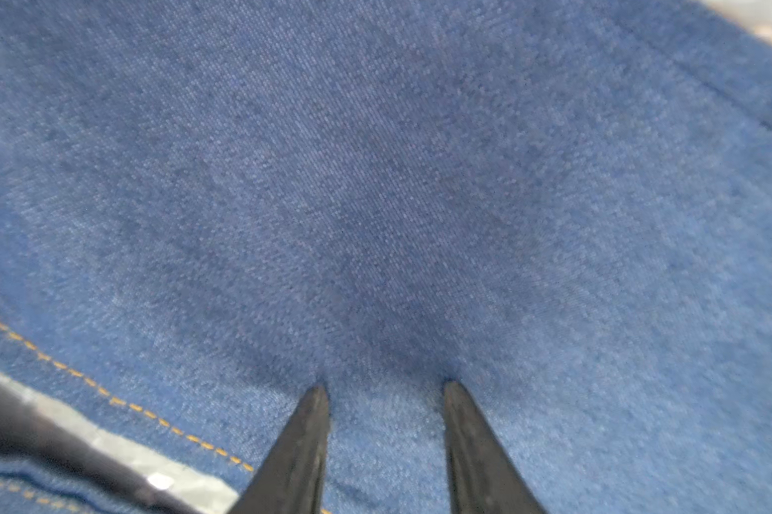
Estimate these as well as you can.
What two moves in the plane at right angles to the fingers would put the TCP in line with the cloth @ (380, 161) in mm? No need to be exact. 2 mm right / 62 mm up.
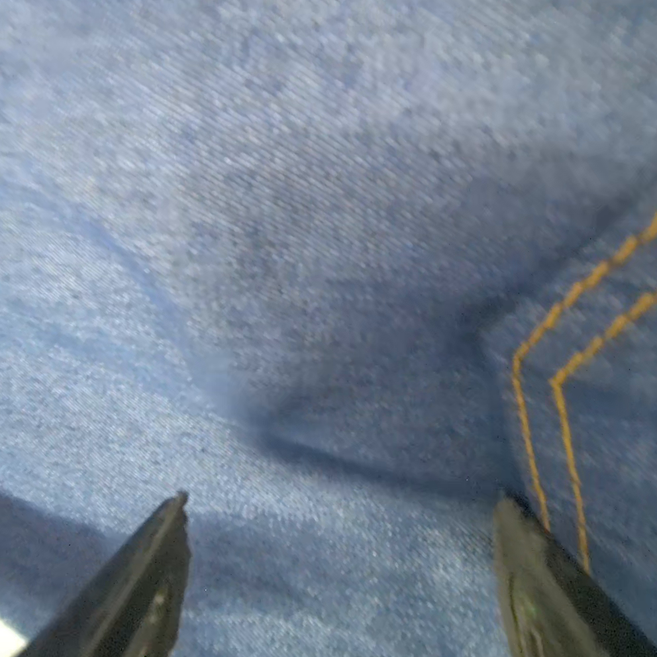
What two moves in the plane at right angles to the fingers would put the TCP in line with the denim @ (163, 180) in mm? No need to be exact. 31 mm left / 64 mm up.
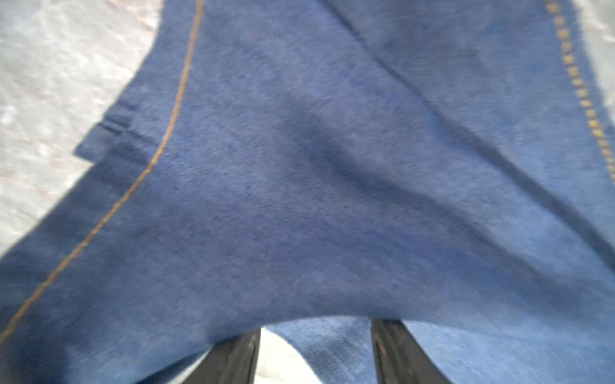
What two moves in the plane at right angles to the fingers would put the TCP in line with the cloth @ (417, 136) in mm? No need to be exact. 44 mm right / 66 mm up.
